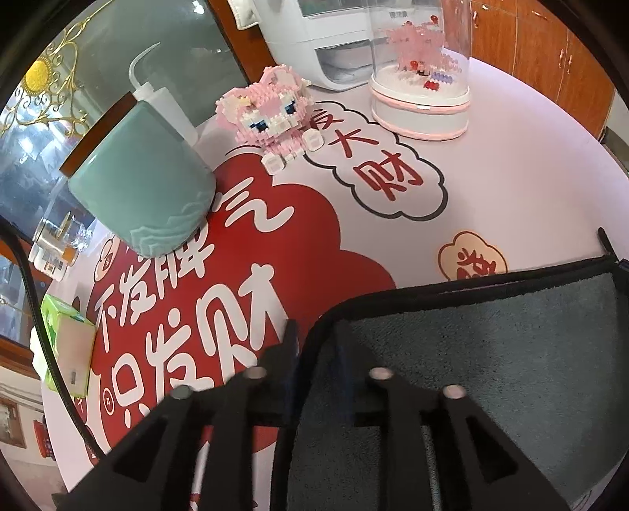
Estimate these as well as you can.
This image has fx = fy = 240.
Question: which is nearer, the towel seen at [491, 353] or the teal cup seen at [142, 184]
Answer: The towel is the nearer one.

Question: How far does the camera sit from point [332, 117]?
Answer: Roughly 230 millimetres.

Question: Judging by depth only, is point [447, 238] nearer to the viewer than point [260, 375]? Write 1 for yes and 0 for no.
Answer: 0

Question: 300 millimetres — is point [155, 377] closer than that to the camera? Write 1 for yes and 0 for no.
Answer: 1

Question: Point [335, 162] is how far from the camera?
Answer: Depth: 196 millimetres.

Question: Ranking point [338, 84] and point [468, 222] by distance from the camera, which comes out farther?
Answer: It's point [338, 84].

